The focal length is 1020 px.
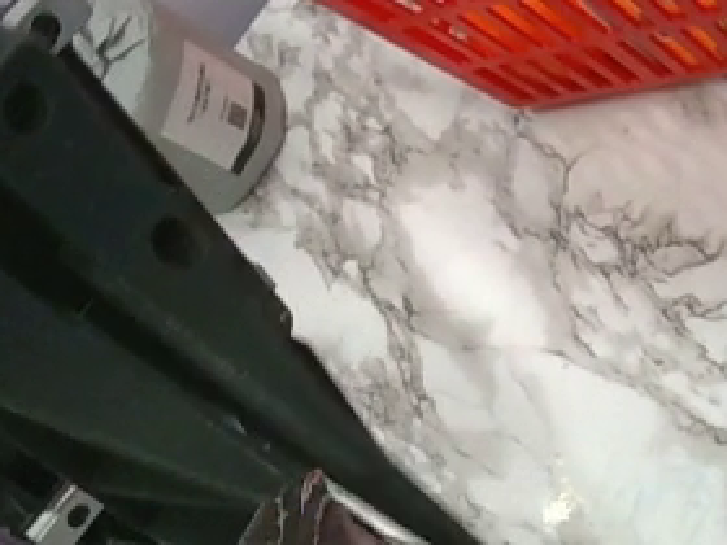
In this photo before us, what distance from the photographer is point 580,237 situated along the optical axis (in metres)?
0.495

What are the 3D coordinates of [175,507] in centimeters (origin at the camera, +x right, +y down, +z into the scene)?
(-3.9, 4.8, 20.6)

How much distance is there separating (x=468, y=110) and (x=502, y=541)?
0.236m

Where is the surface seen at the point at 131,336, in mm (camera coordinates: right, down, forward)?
(-40, 11, 176)

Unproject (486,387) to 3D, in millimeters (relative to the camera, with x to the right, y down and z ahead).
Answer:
(60, 57, 499)

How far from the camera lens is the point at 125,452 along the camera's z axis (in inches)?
6.68

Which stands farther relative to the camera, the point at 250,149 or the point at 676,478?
the point at 250,149

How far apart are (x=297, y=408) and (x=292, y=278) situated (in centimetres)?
44.1

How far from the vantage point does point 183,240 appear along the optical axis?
0.587 ft

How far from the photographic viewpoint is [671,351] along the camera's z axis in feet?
1.457

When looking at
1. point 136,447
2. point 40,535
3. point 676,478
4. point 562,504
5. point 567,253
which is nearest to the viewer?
point 136,447

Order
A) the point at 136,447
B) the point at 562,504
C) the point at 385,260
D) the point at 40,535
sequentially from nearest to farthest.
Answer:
1. the point at 136,447
2. the point at 40,535
3. the point at 562,504
4. the point at 385,260

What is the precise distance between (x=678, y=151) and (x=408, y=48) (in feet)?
0.434

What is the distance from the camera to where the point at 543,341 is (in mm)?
488

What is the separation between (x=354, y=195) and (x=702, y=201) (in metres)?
0.213

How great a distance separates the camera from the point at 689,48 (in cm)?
44.0

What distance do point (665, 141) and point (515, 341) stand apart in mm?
116

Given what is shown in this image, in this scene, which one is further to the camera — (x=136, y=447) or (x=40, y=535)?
(x=40, y=535)

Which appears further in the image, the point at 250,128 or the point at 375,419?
the point at 250,128

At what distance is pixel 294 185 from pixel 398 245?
0.105 metres

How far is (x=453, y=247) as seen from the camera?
543 millimetres

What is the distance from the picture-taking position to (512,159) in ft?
1.767

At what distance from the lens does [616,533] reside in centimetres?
43.0
